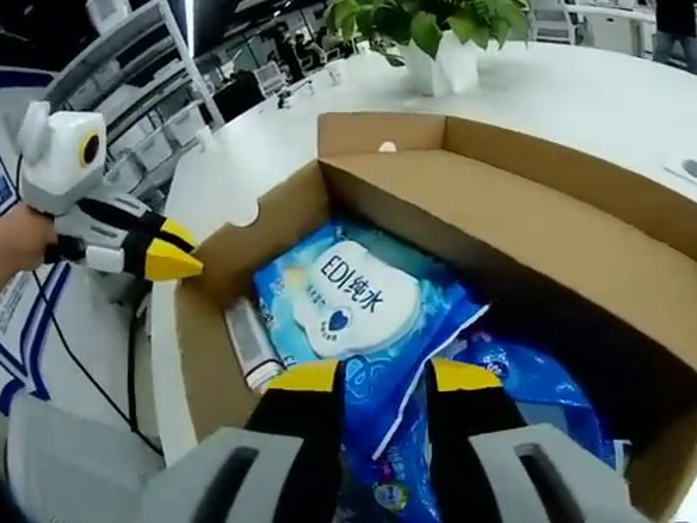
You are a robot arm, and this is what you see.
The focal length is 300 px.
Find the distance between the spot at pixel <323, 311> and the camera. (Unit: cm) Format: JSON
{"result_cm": 19.3}
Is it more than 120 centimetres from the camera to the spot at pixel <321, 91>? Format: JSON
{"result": false}
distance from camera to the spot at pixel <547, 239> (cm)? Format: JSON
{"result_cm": 11.5}
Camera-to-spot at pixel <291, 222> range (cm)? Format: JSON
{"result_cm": 24.6}
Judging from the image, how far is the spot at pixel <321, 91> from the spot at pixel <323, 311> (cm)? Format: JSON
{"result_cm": 94.3}
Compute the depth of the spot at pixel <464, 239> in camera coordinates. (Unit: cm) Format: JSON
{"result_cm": 12.4}
